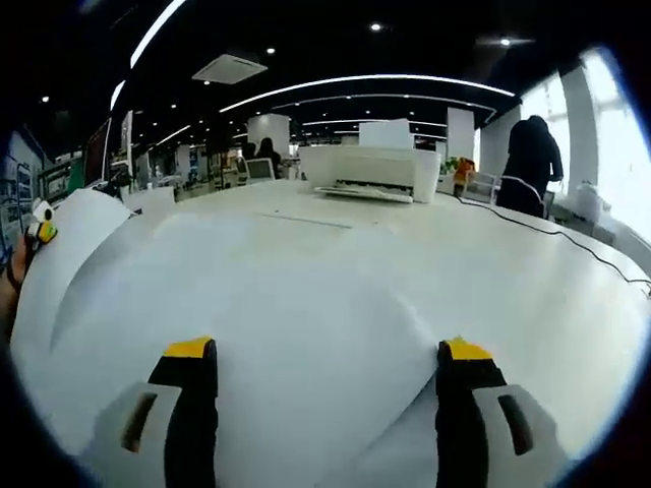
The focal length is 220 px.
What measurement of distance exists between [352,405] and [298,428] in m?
0.028

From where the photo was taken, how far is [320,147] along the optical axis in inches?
22.91

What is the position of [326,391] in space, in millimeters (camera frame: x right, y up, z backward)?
(0, -71, -88)

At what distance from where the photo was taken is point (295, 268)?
0.205 meters

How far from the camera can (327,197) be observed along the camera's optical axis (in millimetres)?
564

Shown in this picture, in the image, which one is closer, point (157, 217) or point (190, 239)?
point (190, 239)

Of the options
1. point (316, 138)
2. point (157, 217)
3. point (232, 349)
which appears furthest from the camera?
point (316, 138)

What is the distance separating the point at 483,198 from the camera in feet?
7.614

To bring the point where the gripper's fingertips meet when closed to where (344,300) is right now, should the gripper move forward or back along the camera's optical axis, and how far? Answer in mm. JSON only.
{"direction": "forward", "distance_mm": 32}

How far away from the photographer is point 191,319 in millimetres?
129

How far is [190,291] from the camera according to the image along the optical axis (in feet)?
0.531

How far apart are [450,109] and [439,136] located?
118.3cm

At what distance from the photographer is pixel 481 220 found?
0.405 metres

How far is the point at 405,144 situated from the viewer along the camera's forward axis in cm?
72.3

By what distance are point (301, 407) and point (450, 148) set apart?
5.688m

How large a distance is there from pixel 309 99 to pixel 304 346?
595.7 centimetres

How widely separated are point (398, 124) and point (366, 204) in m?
0.515

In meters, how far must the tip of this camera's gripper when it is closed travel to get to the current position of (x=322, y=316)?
0.021

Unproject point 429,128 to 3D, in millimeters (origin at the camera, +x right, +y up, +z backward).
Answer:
(2988, 3429, -4987)

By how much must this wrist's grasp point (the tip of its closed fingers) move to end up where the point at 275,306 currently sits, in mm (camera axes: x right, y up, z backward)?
(-49, 11, -24)

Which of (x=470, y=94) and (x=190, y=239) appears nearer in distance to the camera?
(x=190, y=239)

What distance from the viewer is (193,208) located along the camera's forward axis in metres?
0.504

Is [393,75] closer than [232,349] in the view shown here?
No

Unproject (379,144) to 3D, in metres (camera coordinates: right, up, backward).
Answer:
(0.213, 0.407, -0.765)

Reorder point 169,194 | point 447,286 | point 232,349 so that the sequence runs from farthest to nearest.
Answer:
1. point 169,194
2. point 447,286
3. point 232,349

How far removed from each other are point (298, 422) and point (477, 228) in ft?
1.412

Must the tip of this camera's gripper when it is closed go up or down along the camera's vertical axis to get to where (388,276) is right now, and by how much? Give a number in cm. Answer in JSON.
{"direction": "up", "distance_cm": 2.8}
